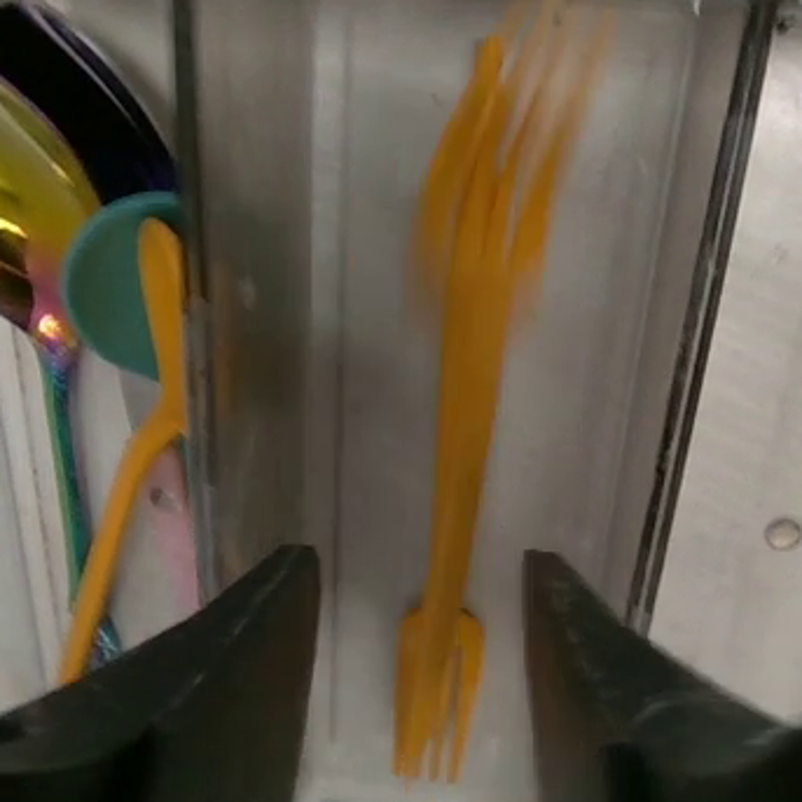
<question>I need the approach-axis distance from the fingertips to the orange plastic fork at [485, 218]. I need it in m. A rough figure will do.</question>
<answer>It's 0.08 m.</answer>
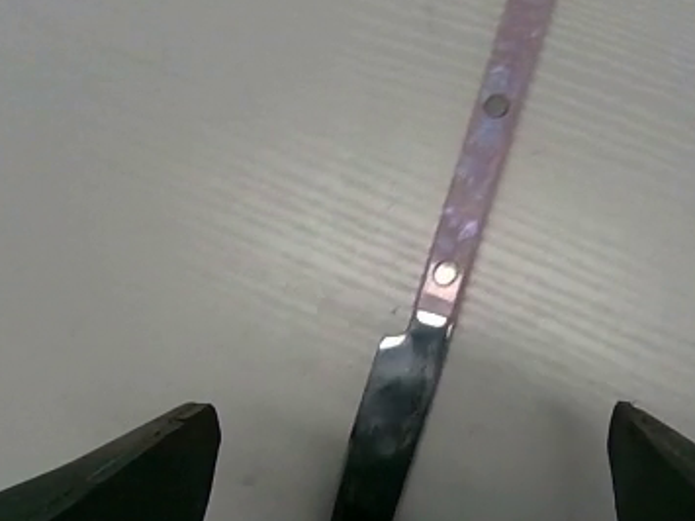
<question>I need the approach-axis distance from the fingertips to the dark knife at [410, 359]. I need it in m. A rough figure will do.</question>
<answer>It's 0.04 m.</answer>
